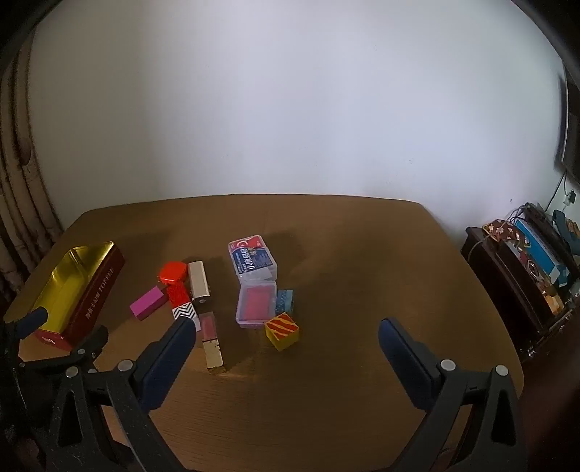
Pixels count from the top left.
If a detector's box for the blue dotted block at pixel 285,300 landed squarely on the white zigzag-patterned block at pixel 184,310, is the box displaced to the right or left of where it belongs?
left
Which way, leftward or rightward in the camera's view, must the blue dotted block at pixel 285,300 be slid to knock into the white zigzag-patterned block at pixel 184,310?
leftward
